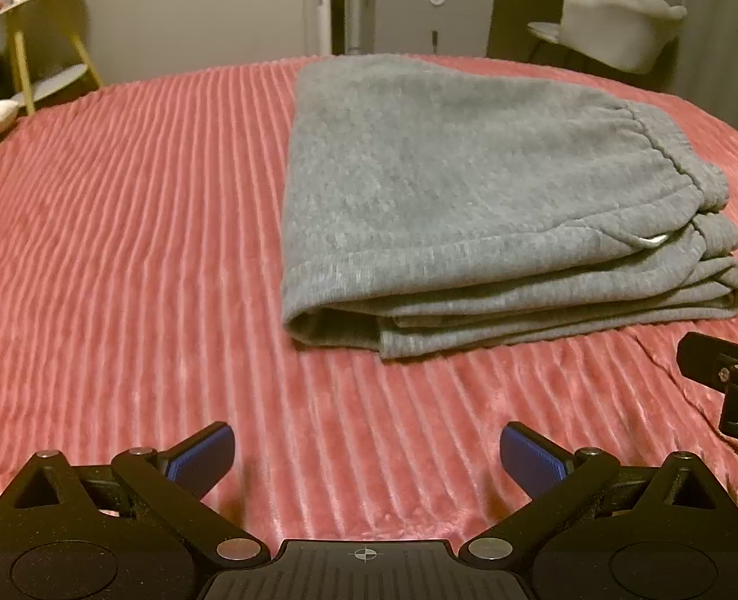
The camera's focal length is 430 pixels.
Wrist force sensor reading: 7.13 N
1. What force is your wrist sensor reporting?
7.13 N
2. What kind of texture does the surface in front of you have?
It has raised, parallel ridges running along it.
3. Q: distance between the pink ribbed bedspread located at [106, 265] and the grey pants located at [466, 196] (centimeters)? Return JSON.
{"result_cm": 23.2}
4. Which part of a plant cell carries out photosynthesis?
The chloroplast
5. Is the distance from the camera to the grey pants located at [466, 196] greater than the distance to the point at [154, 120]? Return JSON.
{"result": false}
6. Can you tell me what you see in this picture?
A folded grey garment lies on a pinkish-red ribbed cover, with my gripper's two jaws at the bottom and some white furniture in the background.
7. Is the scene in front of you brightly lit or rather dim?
Rather dim, especially the background
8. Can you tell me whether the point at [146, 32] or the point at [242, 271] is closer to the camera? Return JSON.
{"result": "point at [242, 271]"}
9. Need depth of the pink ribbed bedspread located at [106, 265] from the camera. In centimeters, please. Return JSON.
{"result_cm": 24.9}
